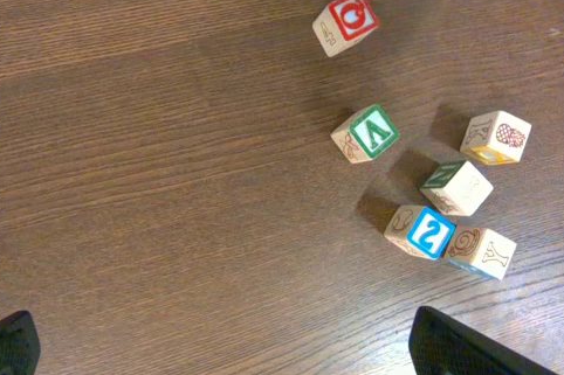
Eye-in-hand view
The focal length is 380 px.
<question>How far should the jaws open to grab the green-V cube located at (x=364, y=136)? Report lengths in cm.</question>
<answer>4.0cm</answer>
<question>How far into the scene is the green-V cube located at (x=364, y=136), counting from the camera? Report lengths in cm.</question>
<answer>26.8cm</answer>
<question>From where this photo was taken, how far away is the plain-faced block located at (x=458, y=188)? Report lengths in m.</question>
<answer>0.279m</answer>
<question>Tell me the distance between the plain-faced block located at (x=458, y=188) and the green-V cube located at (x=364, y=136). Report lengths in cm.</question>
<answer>8.3cm</answer>
